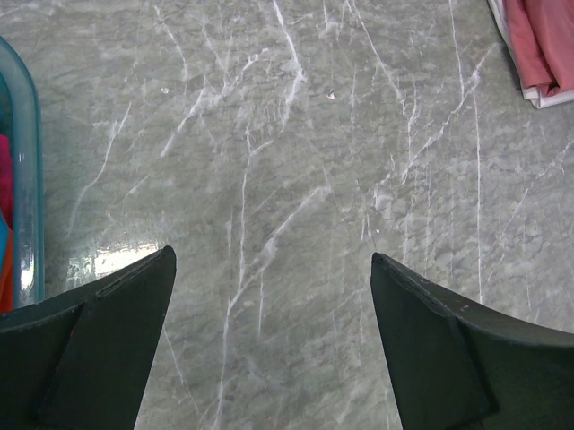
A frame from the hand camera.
[request] Tell me how far it is between the surface at (x=362, y=39) and the surface at (x=100, y=81). [cm]
[reply] 29.9 centimeters
[request] Tell me how far it is between the surface at (x=26, y=170) and the surface at (x=166, y=48). [cm]
[reply] 19.6 centimeters
[request] Tell me how far it is between the surface at (x=523, y=126) and the surface at (x=358, y=302). [cm]
[reply] 36.2 centimeters
[request] Work out how far the surface at (x=362, y=39) is from the camera's viewpoint. [cm]
[reply] 42.6 centimeters
[request] How far away does the surface at (x=358, y=302) sit from the point where this was shot? [cm]
[reply] 35.2 centimeters
[request] how far away is the surface at (x=166, y=48) from the camera in this shot
[cm]
[reply] 34.3 centimeters
[request] Do you think the surface at (x=108, y=246) or the surface at (x=523, y=126) is closer to the camera?
[reply] the surface at (x=108, y=246)
